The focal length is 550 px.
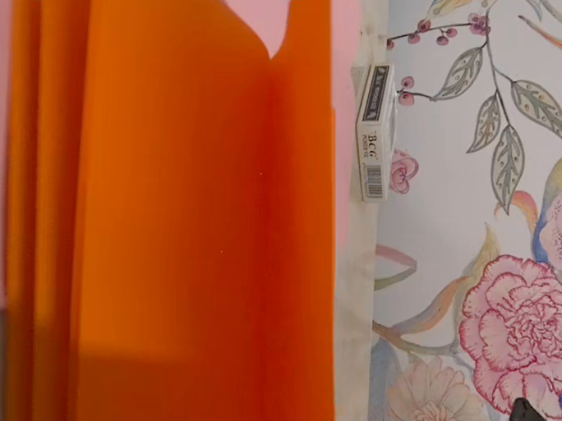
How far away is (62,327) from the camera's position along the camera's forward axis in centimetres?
9.2

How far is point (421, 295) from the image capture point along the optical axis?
1.907 feet

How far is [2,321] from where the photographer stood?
0.084 metres

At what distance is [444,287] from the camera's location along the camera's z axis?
57.6cm

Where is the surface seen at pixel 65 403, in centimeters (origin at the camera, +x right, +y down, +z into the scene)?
(-3.5, 3.0, 9.2)

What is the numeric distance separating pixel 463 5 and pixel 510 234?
257mm

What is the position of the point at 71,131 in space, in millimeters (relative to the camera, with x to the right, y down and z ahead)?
(-33, -11, 95)

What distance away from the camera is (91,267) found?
96 millimetres

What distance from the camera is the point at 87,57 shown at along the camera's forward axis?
0.098m

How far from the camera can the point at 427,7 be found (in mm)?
654

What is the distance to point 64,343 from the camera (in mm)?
93

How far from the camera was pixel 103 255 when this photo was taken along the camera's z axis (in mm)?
99

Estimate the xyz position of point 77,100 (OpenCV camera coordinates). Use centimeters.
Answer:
(-3.2, -1.6, 9.7)
